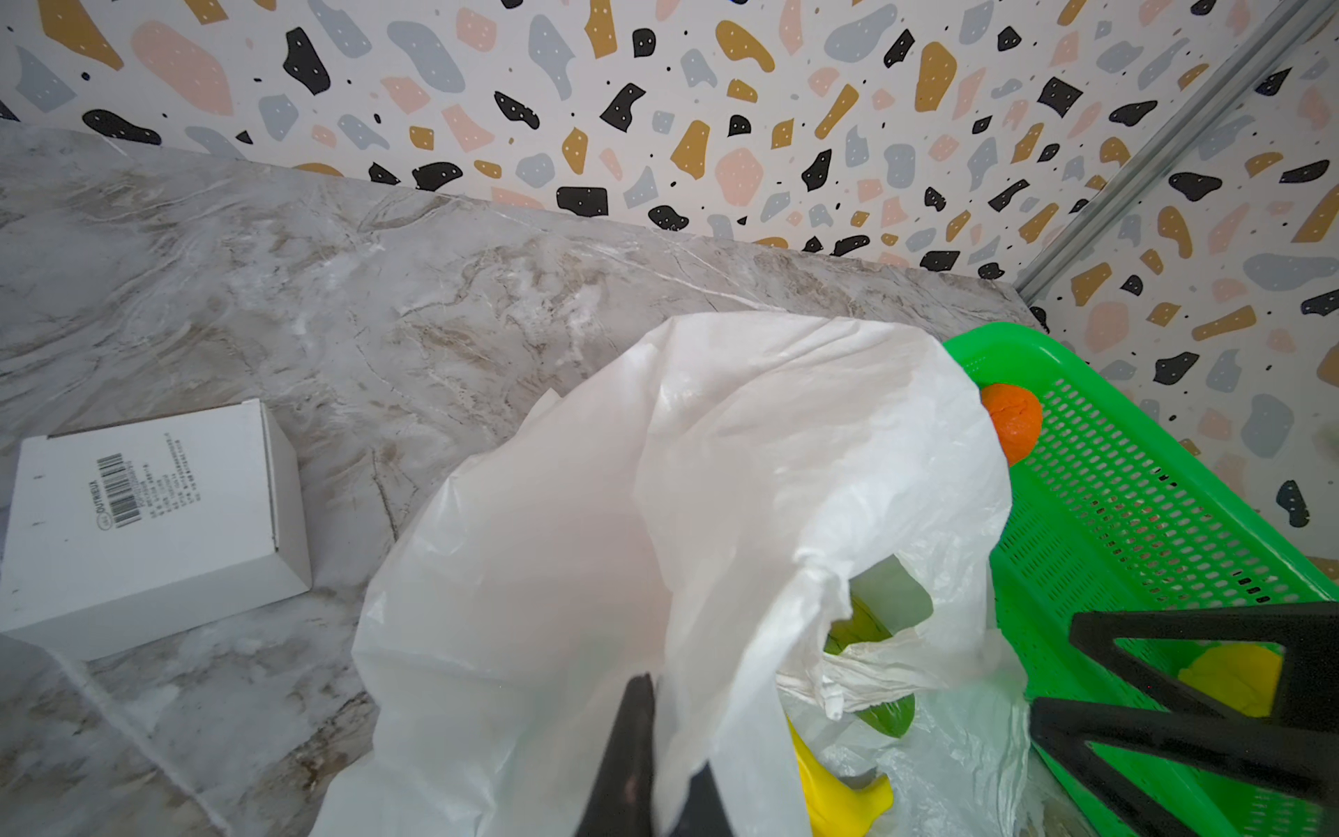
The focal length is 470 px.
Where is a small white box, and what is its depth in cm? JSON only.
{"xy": [155, 538], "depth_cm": 21.3}
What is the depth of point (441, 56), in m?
0.404
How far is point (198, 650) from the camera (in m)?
0.235
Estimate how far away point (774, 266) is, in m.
0.553
